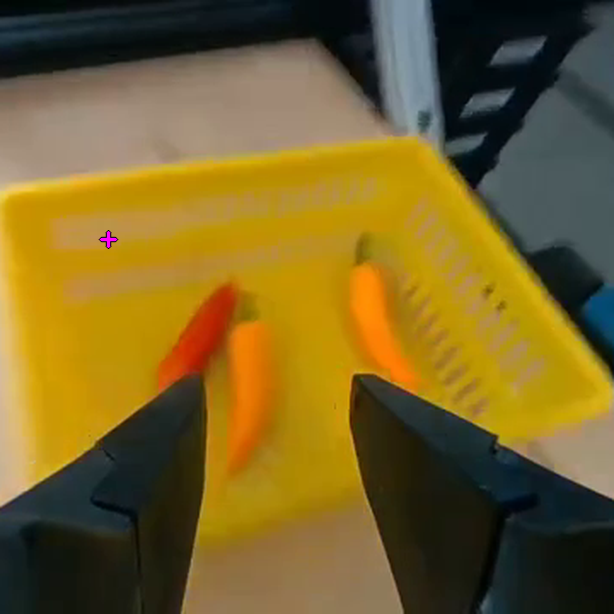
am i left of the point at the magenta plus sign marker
nope

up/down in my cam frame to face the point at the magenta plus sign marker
up

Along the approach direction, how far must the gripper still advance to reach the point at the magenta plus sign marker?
8.5 centimetres

